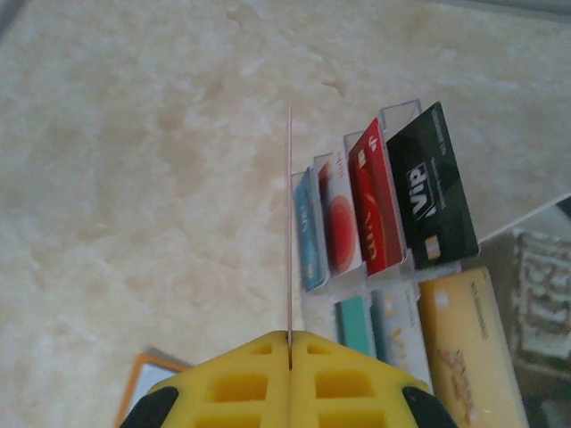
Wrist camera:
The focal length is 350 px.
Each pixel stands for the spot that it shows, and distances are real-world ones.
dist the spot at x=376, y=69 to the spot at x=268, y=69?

About 4.3 in

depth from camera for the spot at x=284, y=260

About 11.8 in

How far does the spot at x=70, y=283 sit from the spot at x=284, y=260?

About 8.8 in

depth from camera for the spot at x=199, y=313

About 12.0 in

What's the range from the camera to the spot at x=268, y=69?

About 14.3 in

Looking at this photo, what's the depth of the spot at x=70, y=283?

About 13.8 in

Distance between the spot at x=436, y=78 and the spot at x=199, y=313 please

About 11.6 in

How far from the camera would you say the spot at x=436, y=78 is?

About 12.2 in

